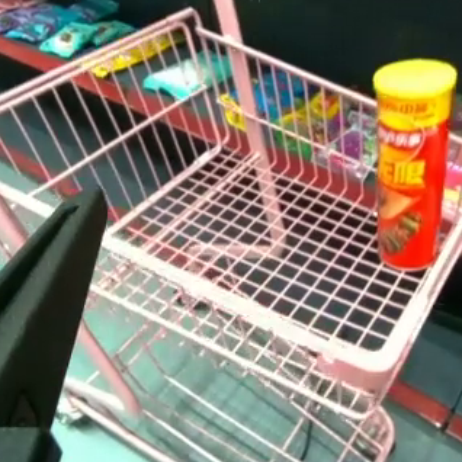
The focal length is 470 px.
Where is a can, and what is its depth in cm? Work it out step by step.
Pixel: (411, 167)
Endpoints: (378, 160), (444, 167)
Apparent size = √((444 - 378)² + (167 - 160)²) = 66 px
Real size ≈ 6.0 cm
Distance from the camera = focal length × real size / apparent size = 470 × 6.0 / 66 = 42.7 cm
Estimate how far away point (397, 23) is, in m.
0.883
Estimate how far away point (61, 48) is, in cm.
113.0
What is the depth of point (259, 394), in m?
1.015
